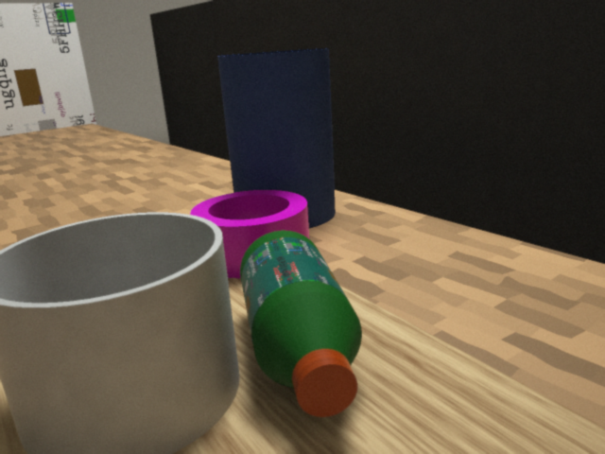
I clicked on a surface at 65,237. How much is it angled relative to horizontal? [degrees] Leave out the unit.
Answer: 90
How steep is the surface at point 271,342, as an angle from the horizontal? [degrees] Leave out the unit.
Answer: 69
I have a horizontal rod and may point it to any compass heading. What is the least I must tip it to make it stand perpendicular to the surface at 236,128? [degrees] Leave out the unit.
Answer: 0
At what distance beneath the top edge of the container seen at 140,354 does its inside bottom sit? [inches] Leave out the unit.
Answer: 3.4
